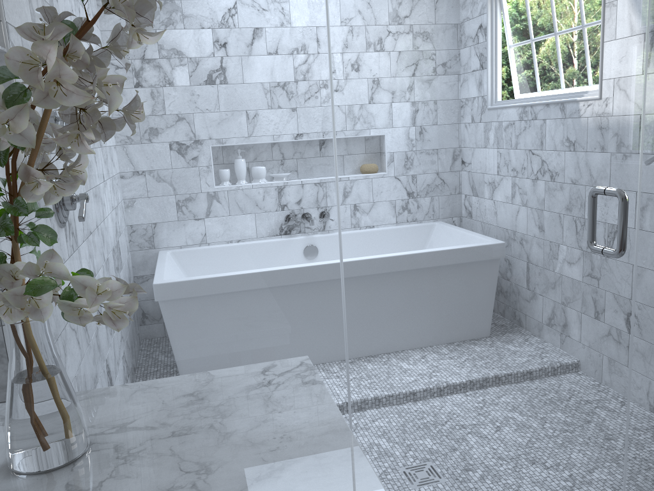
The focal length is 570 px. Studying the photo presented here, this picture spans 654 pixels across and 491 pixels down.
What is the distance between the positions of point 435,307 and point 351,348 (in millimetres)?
715

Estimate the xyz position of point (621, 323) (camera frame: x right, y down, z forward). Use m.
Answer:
(2.03, 0.54, 3.91)

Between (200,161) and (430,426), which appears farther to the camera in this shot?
(200,161)

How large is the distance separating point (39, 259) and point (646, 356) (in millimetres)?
3992

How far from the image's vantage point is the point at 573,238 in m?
4.28

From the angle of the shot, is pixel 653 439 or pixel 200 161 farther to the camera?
pixel 200 161

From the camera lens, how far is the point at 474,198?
17.1ft

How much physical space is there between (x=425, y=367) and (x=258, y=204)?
7.38ft

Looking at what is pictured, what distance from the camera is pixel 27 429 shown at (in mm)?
843

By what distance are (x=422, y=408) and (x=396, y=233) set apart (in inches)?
75.0

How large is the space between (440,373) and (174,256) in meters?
2.67

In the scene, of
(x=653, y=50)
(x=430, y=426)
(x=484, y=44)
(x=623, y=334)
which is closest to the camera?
(x=430, y=426)

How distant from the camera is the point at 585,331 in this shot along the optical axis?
4058 mm

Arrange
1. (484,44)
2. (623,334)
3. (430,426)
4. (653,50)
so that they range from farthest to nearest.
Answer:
(484,44), (653,50), (623,334), (430,426)

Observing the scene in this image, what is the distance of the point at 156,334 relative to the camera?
5159 mm

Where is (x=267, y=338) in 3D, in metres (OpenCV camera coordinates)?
(-0.45, 0.71, 4.35)

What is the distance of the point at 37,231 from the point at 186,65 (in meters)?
5.15

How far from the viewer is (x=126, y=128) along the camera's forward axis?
549cm

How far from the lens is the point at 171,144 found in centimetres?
546

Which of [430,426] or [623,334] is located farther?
[623,334]

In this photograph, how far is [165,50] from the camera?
18.3 ft

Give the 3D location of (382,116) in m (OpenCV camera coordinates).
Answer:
(0.54, -1.25, 5.49)

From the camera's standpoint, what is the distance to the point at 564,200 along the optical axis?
14.5ft
